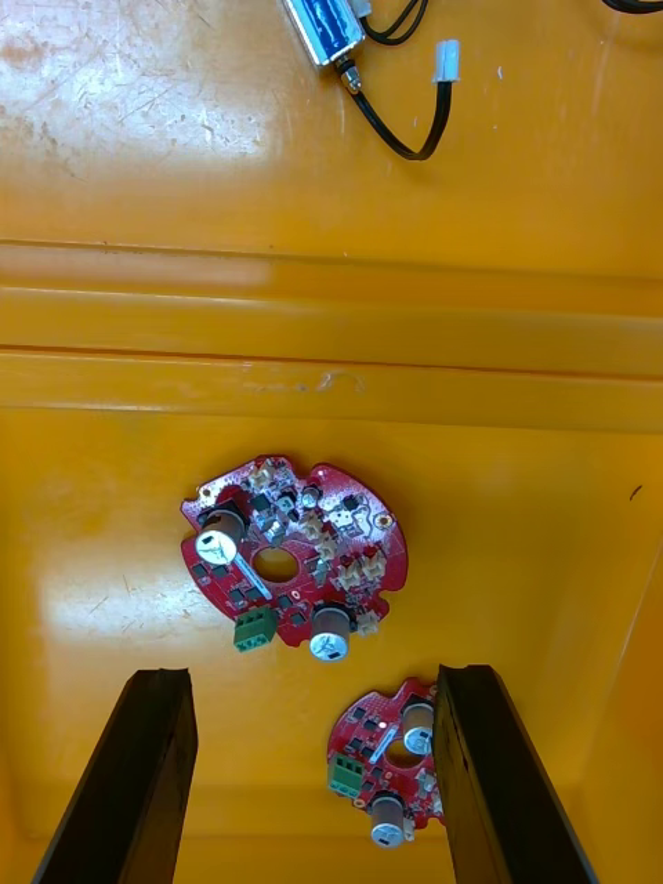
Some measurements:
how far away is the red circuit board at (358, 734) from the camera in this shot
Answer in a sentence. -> Measured from the camera, the red circuit board at (358, 734) is 0.267 m away.
